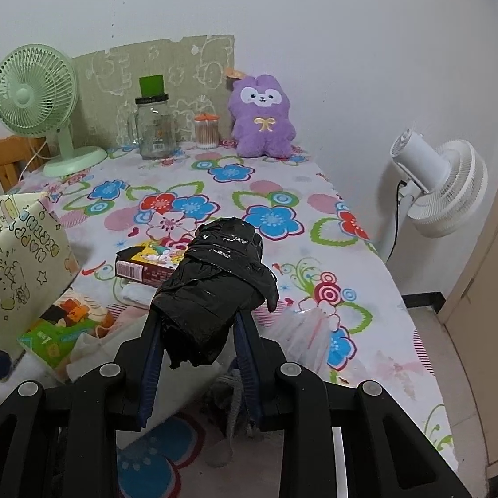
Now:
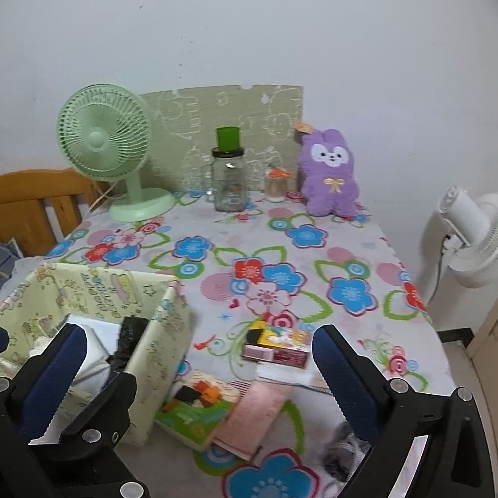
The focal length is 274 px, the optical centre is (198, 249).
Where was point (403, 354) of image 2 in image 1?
[335, 281]
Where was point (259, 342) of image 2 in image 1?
[132, 258]
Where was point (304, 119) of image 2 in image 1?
[236, 67]
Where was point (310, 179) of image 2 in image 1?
[239, 120]
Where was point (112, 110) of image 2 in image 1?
[37, 66]
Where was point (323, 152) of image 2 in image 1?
[253, 94]
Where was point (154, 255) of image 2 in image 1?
[71, 199]
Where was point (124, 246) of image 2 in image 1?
hidden
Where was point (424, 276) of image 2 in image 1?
[383, 230]
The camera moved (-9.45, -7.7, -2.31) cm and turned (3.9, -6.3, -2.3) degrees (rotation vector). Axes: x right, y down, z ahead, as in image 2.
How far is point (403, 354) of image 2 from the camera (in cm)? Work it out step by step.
Same point in image 1: (335, 281)
Lens distortion: too large to triangulate
Depth ≈ 25.2 cm
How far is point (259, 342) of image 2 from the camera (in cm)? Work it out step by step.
Same point in image 1: (132, 258)
Lens distortion: too large to triangulate
Depth ≈ 27.3 cm
